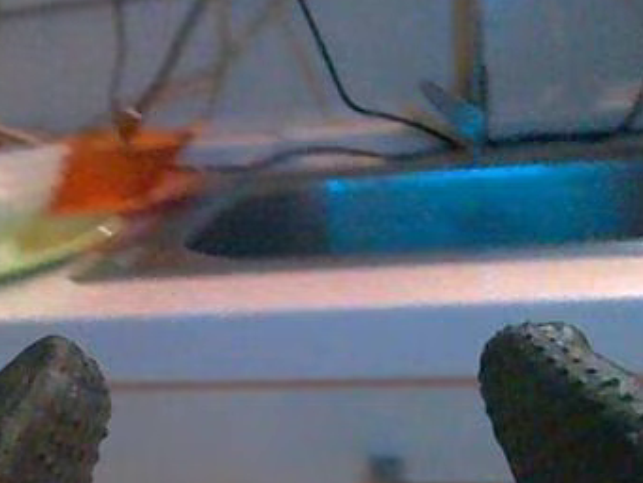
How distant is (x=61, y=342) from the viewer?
97 millimetres

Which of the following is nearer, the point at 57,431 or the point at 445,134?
the point at 57,431

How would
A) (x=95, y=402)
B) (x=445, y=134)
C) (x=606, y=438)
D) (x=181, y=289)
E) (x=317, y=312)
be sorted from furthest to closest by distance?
(x=445, y=134) → (x=181, y=289) → (x=317, y=312) → (x=95, y=402) → (x=606, y=438)

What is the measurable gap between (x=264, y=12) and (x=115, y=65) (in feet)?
0.589

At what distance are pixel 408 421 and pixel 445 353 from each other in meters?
0.040

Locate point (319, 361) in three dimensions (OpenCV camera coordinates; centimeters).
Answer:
(-0.1, 5.5, 34.7)

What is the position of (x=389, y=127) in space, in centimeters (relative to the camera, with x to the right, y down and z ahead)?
(7.1, -12.2, 84.6)

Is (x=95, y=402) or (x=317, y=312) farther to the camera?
(x=317, y=312)

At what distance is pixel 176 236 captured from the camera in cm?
54.5

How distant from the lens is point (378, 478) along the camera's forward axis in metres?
0.364

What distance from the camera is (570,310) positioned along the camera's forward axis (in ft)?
1.087

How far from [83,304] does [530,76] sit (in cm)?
61.0

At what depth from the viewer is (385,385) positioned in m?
0.350

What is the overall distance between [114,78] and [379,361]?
633mm

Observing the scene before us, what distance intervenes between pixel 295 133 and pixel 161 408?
55.0 cm

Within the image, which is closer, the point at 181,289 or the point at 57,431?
the point at 57,431

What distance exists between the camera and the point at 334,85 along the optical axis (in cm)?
84.9

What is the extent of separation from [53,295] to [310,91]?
20.25 inches

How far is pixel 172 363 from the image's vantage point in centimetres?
35.6

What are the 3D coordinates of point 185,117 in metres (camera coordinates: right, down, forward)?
(-0.159, -0.143, 0.882)

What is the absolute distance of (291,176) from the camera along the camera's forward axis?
2.659ft

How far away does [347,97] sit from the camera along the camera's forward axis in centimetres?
84.9

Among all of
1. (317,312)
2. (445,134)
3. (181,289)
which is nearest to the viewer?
(317,312)
